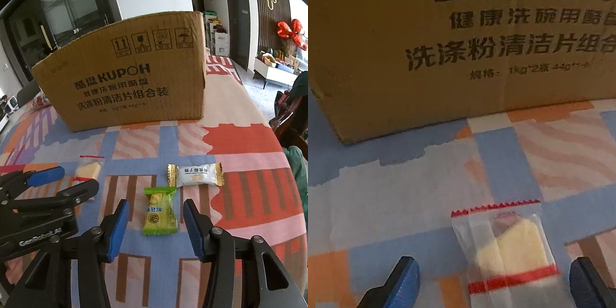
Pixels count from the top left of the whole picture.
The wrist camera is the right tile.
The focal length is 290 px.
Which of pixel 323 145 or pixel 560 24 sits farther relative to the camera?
pixel 323 145

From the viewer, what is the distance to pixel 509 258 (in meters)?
0.112

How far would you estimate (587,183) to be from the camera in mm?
143

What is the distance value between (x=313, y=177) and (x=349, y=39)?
0.087 m

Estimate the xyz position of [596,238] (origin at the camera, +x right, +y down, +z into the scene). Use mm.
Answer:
(65, 41, 123)

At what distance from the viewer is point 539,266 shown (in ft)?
0.359

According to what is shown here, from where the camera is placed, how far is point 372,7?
0.331 feet

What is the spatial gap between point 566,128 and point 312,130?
0.169 m

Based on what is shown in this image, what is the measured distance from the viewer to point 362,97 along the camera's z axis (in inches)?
5.49

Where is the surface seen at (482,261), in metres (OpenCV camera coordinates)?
(0.008, 0.044, 0.111)

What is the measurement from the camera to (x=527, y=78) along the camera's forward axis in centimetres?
15.4

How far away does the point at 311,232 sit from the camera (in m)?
0.134

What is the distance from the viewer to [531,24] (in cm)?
12.2

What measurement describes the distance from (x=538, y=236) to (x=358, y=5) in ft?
0.411

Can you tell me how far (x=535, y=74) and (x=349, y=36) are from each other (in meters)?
0.099

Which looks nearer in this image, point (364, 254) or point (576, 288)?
point (576, 288)

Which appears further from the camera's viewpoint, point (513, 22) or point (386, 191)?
point (386, 191)
